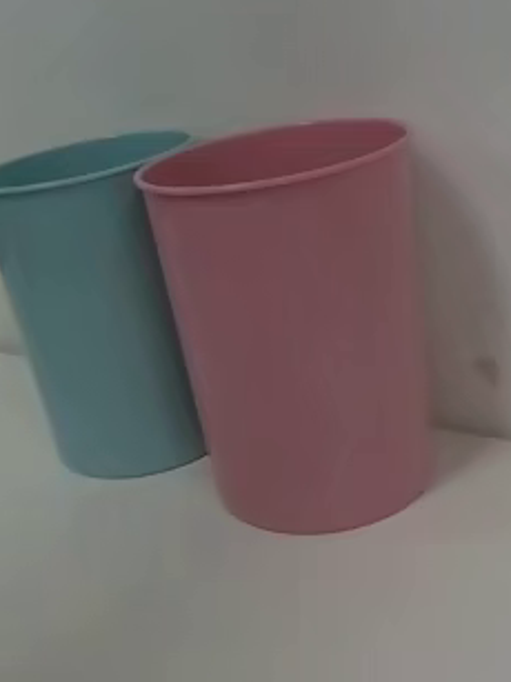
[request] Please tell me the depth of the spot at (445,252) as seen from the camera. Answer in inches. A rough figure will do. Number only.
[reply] 23
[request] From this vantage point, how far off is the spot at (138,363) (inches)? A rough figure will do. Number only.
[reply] 24
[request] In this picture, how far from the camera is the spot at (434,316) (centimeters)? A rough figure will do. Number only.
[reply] 60
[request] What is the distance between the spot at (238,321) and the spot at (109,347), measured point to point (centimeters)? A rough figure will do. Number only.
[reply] 14
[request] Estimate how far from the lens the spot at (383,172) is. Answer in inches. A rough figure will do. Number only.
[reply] 18
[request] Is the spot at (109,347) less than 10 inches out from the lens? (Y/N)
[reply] N.
